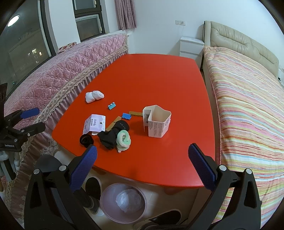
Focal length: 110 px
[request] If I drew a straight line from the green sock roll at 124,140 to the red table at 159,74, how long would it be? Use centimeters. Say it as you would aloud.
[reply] thirty-six centimetres
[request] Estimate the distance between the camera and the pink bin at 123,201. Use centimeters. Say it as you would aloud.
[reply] forty-seven centimetres
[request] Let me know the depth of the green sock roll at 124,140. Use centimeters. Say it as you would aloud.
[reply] twenty-four centimetres
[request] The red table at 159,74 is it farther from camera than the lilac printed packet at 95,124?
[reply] yes
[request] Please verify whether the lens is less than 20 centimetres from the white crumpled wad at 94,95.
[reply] no
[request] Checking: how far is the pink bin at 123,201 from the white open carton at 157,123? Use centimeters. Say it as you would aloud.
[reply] fifty-six centimetres
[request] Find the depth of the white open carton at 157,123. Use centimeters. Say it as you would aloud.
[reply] twenty-two centimetres
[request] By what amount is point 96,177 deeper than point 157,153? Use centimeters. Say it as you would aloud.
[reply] thirty-five centimetres
